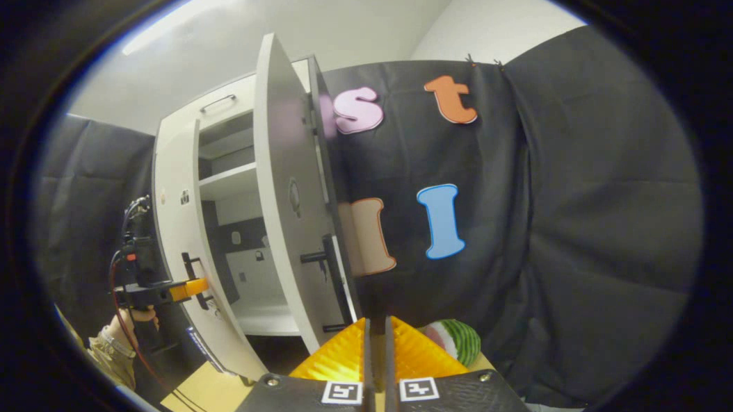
1. How far back from the lens is the spot at pixel (266,101)? No need to be exact.
It's 19cm away.
2. How much more depth does the spot at pixel (507,296) have than the spot at pixel (241,136)? No need to be exact.
It's 17cm farther away.
3. Does the spot at pixel (332,74) fall at a range of less than 200cm from the camera? (yes/no)
yes
4. How far away from the viewer does the spot at pixel (220,215) sit? No need to be exact.
Around 77cm.
5. Out of the spot at pixel (291,212) and the spot at pixel (252,154), which one is the farther away?
My answer is the spot at pixel (252,154).
6. In the actual world, the spot at pixel (507,296) is how far from the spot at pixel (291,212)? No need to be exact.
Just about 100cm.
